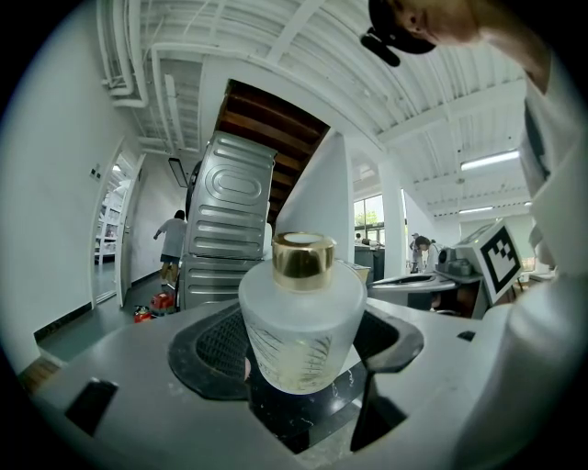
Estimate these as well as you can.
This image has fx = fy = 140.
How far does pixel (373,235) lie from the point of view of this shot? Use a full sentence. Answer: The camera's distance to pixel (373,235) comes out to 6.75 m.
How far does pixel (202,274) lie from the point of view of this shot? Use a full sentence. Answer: The camera's distance to pixel (202,274) comes out to 0.66 m.
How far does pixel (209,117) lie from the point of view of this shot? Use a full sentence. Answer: The camera's distance to pixel (209,117) comes out to 1.14 m.
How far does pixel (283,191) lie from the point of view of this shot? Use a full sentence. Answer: The camera's distance to pixel (283,191) comes out to 2.20 m.
